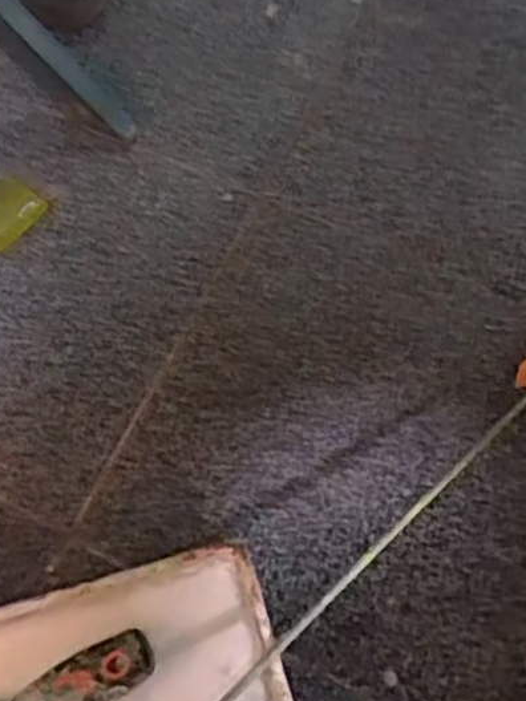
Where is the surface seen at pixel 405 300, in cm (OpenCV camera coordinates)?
(10.8, -3.9, 61.2)

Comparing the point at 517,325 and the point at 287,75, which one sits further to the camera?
the point at 287,75

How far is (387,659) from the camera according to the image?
1.697 feet

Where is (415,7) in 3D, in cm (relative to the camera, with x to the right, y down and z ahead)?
(14.5, -32.5, 72.3)

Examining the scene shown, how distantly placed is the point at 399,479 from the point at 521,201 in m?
0.258

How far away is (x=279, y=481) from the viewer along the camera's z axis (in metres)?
0.555

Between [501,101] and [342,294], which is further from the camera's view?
[501,101]

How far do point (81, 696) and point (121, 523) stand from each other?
115 millimetres

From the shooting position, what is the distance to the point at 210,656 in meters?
0.478

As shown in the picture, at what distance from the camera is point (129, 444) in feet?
1.831

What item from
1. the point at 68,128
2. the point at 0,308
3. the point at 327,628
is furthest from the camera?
the point at 68,128

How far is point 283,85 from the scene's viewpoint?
691 mm

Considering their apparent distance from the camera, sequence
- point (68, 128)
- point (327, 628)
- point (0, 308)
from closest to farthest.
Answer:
point (327, 628) → point (0, 308) → point (68, 128)

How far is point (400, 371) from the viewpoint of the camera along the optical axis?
590 millimetres

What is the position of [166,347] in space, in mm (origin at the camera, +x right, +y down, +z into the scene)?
(-72, -3, 588)

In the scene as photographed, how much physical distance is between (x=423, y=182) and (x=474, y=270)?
0.287 feet

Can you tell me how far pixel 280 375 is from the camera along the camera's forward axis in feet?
1.915

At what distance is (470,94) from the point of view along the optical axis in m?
0.687

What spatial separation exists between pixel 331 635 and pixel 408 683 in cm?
5.1

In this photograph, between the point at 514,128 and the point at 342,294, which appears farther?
the point at 514,128

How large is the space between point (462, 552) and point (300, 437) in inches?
4.94

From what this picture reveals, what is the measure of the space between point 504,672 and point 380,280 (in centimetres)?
27.0

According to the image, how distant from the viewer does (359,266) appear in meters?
0.621
